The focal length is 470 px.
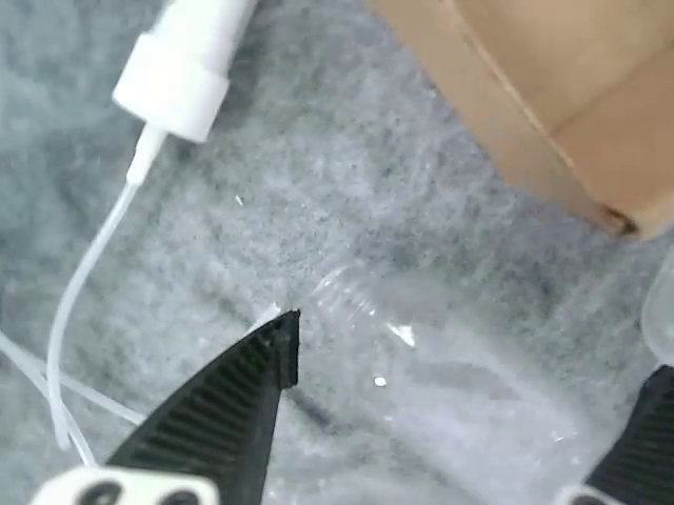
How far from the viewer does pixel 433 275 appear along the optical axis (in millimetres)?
147

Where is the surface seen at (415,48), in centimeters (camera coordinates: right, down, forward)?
(1.7, -5.1, 11.8)

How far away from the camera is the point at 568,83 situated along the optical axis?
12.7 cm

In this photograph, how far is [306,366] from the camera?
15.7 centimetres

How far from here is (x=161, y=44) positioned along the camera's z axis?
4.59 inches

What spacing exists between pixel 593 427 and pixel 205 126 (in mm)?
162

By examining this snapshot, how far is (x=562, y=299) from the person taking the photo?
0.15 meters

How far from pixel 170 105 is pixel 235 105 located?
0.058 ft

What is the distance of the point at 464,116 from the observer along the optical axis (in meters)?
0.13

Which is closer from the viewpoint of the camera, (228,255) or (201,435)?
(201,435)

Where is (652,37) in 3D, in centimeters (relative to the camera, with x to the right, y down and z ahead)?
(8.0, -5.7, 12.4)

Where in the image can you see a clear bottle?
(422, 357)

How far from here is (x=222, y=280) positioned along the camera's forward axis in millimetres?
147

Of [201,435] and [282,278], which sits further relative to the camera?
[282,278]

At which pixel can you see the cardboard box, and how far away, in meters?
(549, 96), 0.128 meters

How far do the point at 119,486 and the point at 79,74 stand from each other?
10.7cm

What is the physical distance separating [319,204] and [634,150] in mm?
79

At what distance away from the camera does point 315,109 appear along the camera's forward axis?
0.13 metres
